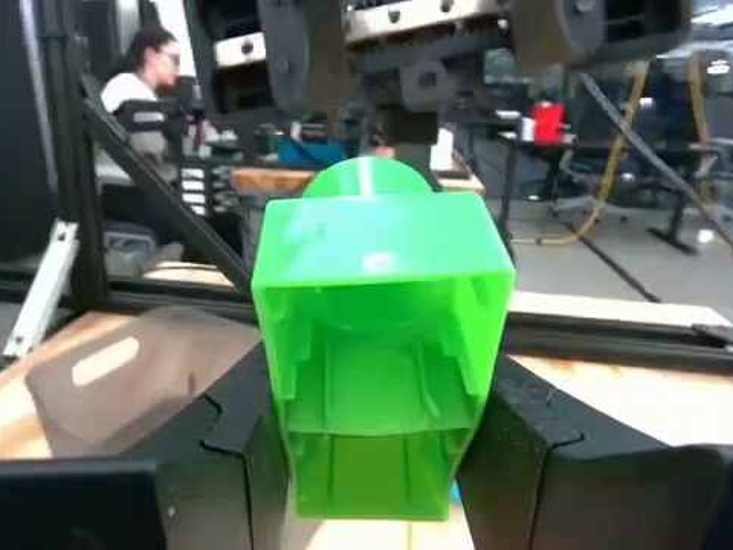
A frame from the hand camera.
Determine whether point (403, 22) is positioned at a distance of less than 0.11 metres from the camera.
No.
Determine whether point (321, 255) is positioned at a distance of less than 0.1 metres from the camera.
Yes.
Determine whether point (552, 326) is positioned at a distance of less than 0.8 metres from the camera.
Yes.
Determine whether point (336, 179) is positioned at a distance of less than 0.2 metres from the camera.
Yes.
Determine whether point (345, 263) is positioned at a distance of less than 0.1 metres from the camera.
Yes.
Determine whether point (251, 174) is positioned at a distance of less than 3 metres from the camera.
Yes.
